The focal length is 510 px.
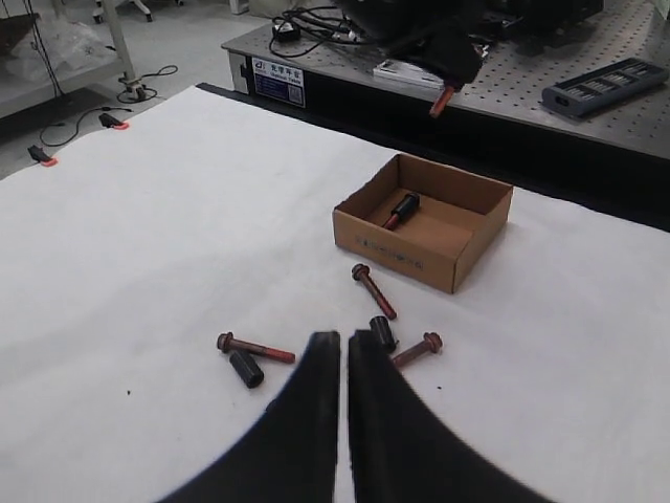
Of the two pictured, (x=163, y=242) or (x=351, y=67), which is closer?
(x=163, y=242)

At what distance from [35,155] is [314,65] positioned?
0.452 metres

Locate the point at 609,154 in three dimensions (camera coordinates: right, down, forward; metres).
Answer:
(0.329, -0.090, 0.625)

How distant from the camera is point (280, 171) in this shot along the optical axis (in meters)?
0.705

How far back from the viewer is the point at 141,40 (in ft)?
10.728

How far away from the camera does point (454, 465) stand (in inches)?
2.68

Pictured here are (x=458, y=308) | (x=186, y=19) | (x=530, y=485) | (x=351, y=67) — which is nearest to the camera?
(x=530, y=485)

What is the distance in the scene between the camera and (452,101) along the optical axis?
2.379 feet

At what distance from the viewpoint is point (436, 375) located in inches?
17.54

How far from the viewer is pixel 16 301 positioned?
542 mm

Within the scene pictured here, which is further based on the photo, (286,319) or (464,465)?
(286,319)

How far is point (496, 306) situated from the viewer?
0.501 metres

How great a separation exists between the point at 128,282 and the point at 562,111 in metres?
0.578

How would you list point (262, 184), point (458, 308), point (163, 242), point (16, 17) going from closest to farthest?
1. point (458, 308)
2. point (163, 242)
3. point (262, 184)
4. point (16, 17)

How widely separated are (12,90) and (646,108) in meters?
2.506

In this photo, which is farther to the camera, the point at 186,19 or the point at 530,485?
the point at 186,19

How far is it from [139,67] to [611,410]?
305.9 centimetres

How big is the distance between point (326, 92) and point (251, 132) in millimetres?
153

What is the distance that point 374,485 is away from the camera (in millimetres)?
66

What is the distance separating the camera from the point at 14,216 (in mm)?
656

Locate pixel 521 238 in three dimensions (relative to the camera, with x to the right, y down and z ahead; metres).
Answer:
(0.204, 0.011, 0.573)

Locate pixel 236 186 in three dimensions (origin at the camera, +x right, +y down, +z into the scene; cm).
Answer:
(-13.9, -5.7, 68.3)

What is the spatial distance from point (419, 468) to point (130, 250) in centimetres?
58.5
